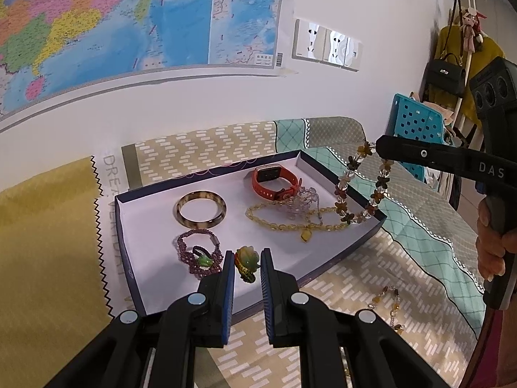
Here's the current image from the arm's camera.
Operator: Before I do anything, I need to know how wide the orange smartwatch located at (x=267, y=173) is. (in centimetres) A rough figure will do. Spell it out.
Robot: seven centimetres
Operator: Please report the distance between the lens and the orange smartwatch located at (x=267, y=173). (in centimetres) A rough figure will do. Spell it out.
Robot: thirty-two centimetres
